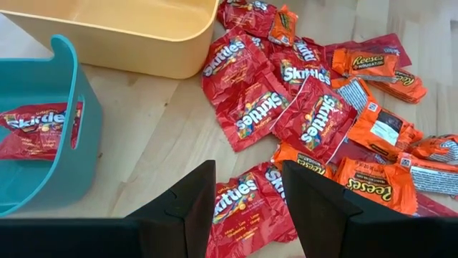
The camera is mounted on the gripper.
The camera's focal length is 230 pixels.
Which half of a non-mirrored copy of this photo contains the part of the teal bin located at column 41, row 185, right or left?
left
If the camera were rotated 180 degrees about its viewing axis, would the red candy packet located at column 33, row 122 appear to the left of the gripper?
no
